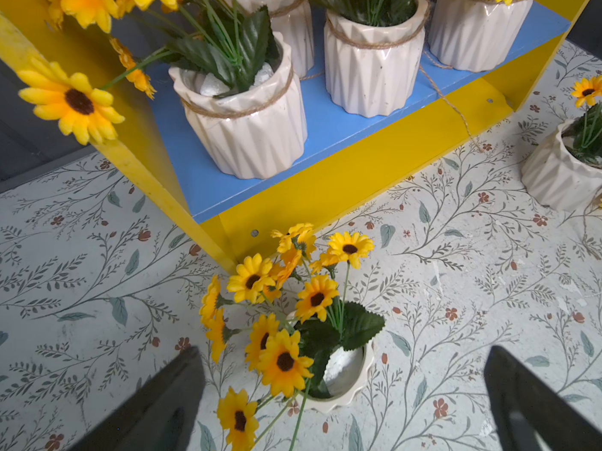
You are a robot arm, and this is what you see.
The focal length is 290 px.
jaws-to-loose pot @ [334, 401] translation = 0.6 cm left; 14.6 cm down; 7.1 cm forward
